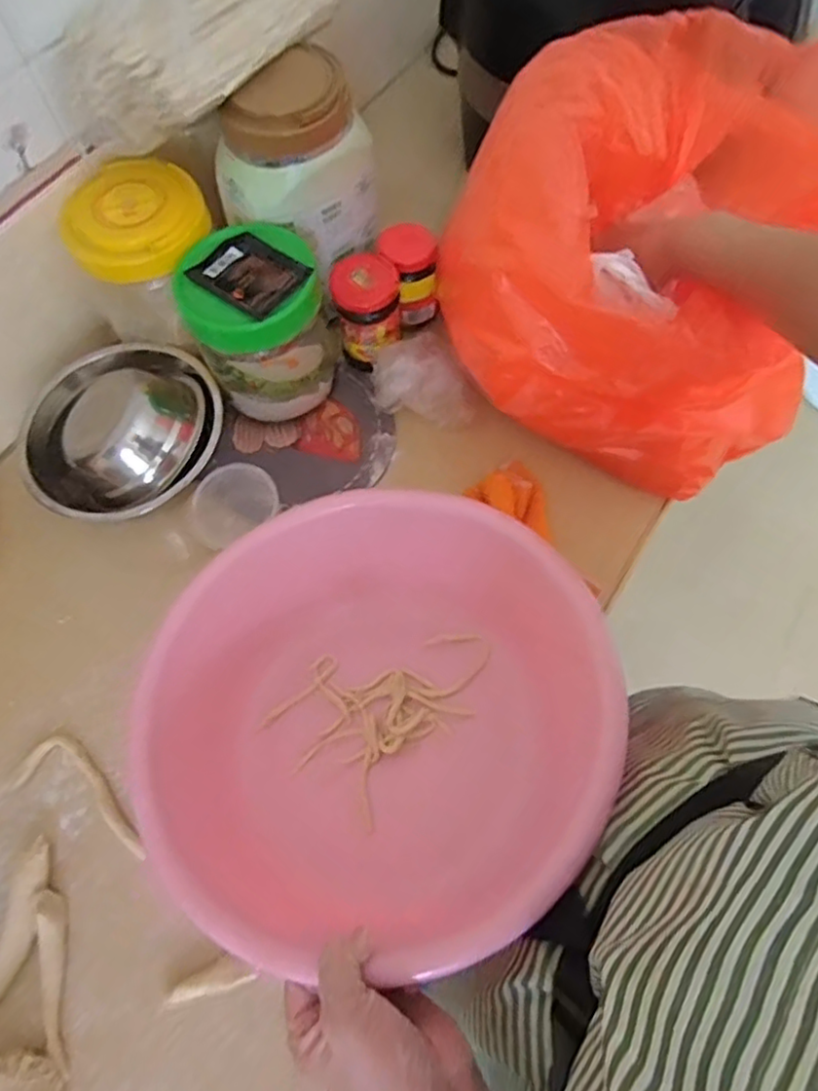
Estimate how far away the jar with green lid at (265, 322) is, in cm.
58.6
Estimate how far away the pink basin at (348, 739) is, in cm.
45.4
